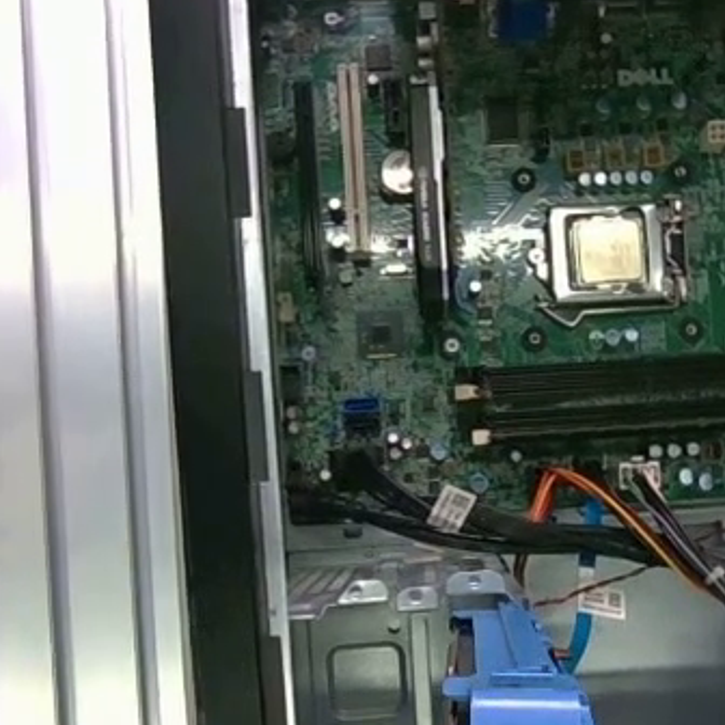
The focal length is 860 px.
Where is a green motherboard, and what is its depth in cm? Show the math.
Pixel: (603, 322)
Endpoints: (524, 44), (535, 473)
Span in the image = sqrt((535 - 524)^2 + (473 - 44)^2) = 429 px
Physical span ≈ 20.5 cm
Distance from the camera = focal length * physical span / span in the image = 860 * 20.5 / 429 = 41.1 cm
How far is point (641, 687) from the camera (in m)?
0.43
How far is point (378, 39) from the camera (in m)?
0.40
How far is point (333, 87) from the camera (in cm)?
39.8
